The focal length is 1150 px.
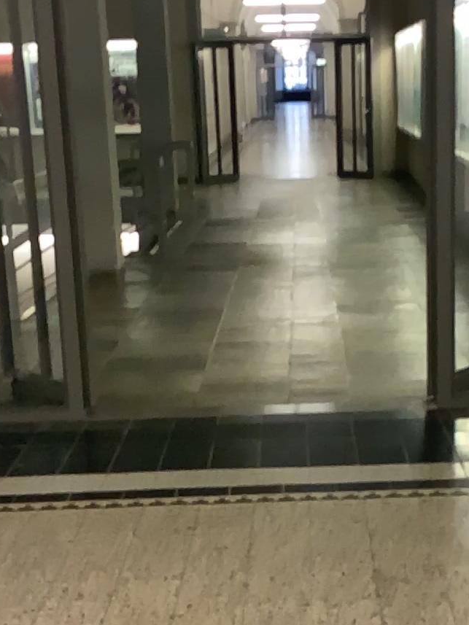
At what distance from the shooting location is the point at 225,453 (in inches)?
182

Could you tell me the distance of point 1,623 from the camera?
3.34m

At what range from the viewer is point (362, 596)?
3394mm

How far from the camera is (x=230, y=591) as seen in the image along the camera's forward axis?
3476mm

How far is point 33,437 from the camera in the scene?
4894 mm

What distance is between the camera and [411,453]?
453 centimetres
